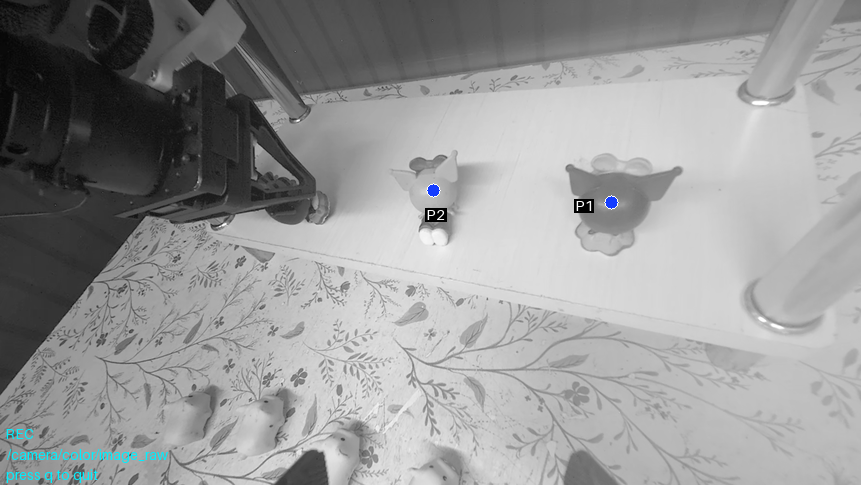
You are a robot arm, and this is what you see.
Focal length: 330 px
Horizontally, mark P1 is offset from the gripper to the right.
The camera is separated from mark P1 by 170 mm.
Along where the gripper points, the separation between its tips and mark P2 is 171 mm.
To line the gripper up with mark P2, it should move 7 mm left and 39 mm up.
